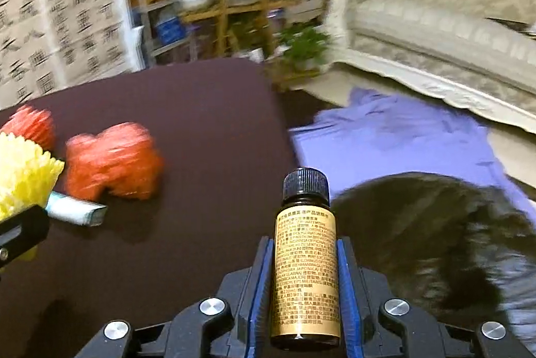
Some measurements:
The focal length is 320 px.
Checking: how far is the small brown bottle at (x=306, y=275) from the plant stand at (x=233, y=1)? Reply in plain English. Straight-line distance, the small brown bottle to the plant stand: 144cm.
What distance is the cream sofa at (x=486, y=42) from the camera at? Use a full sentence. In this image, the depth of the cream sofa is roughly 117cm.
From where the camera stands, is the black trash bag or the plant stand closer? Use a full sentence. For the black trash bag versus the plant stand, closer to the camera is the black trash bag.
Looking at the picture, what's the actual width of the small brown bottle? Use a full sentence. Side to side, the width of the small brown bottle is about 2cm.
Which object, the purple cloth or the small brown bottle, has more distance to the camera? Use a full sentence. From the camera's viewpoint, the farther of the purple cloth and the small brown bottle is the purple cloth.
